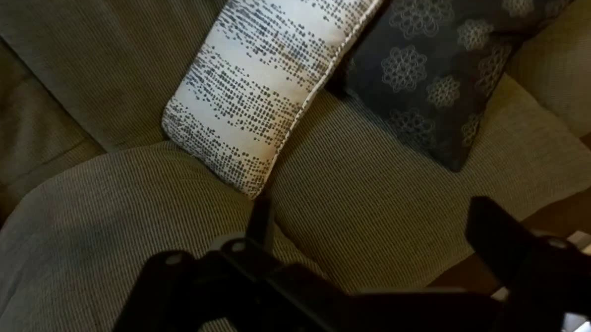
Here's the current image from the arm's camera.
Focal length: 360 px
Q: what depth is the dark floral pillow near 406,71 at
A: about 59.6 cm
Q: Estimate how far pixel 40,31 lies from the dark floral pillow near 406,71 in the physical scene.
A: about 59.5 cm
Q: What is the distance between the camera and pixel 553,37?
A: about 65.8 cm
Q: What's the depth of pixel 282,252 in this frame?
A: about 57.4 cm
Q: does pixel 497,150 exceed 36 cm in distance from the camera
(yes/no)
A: yes
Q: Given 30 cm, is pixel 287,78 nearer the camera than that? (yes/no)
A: no
